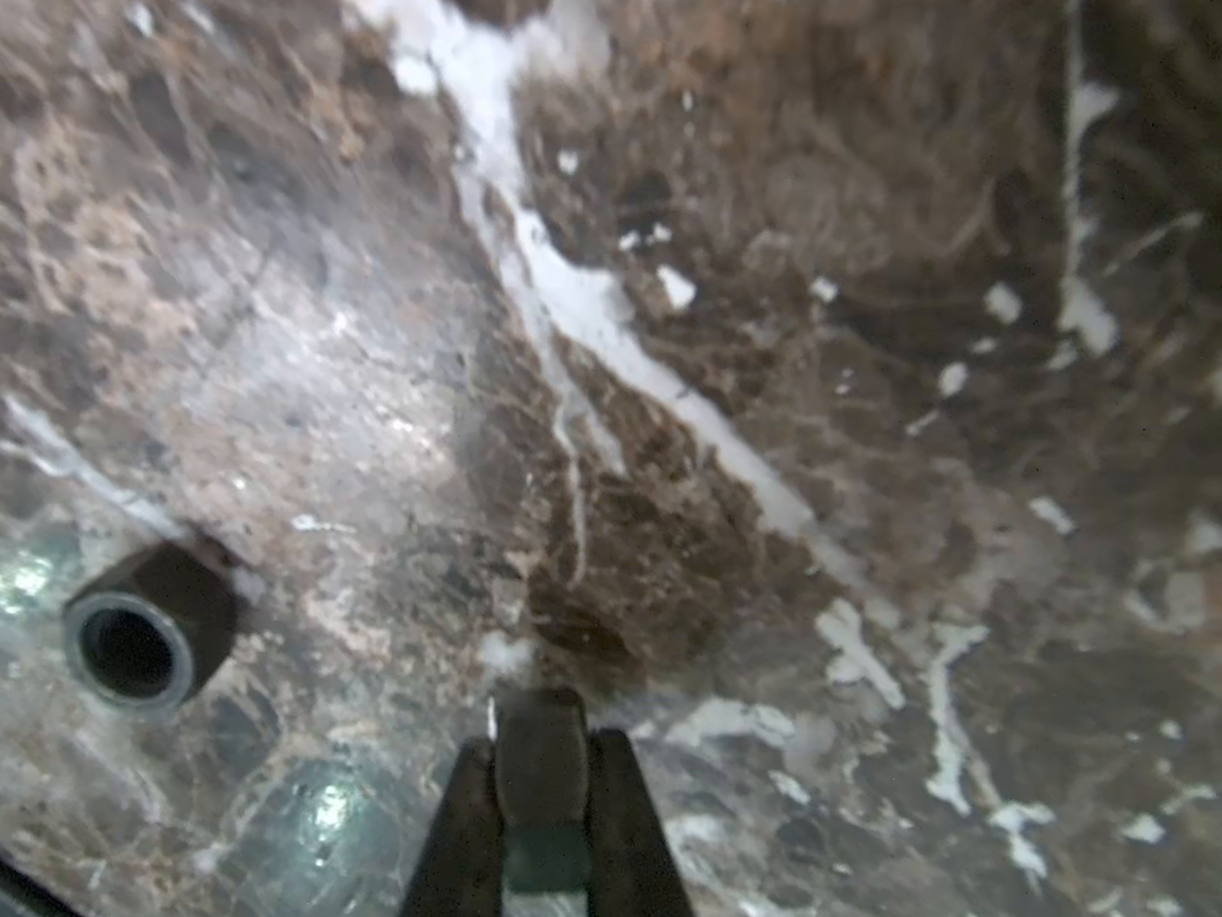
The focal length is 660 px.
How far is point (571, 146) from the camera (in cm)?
8.4
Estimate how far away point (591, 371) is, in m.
0.09
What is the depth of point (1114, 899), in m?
0.11
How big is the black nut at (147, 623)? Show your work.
Real size ≈ 2.1 cm
Edge pixels: (108, 569), (197, 692)
Size in the image = sqrt((197 - 108)^2 + (692 - 569)^2) = 152 px
